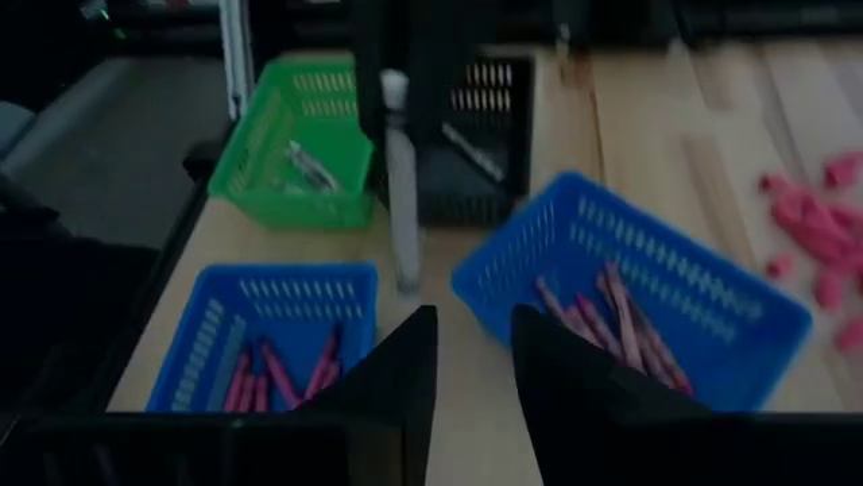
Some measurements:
Question: What distance is the slotted blue plastic basket at (732,326) from the robot's fingertips? Roughly is fine. Tell me briefly.
Answer: The gap is 22 centimetres.

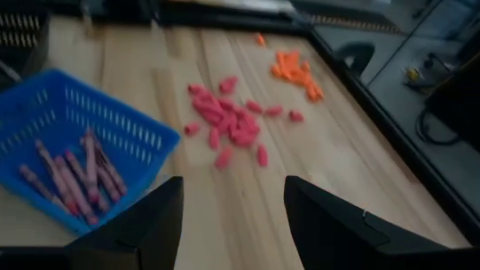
Question: What distance is the slotted blue plastic basket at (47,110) from the robot's fingertips? Roughly is fine. Tell me briefly.
Answer: The gap is 26 centimetres.

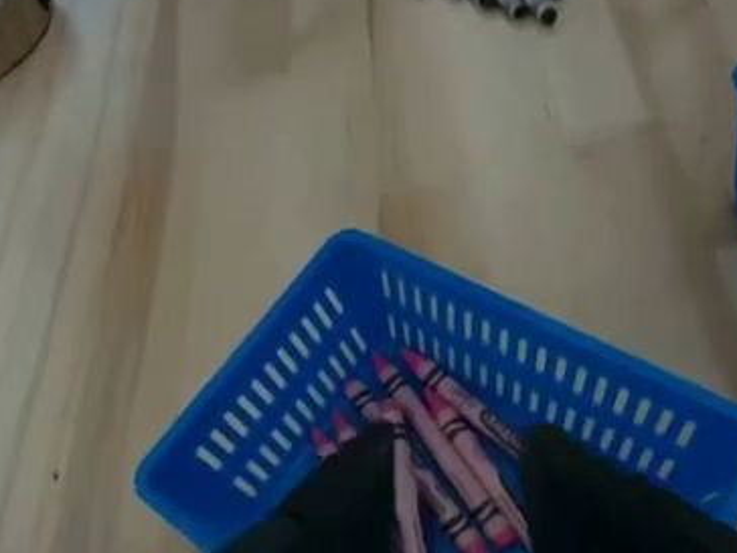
Question: What distance is the slotted blue plastic basket at (371,300) from the robot's fingertips? Roughly is fine. Tell me briefly.
Answer: The gap is 15 centimetres.

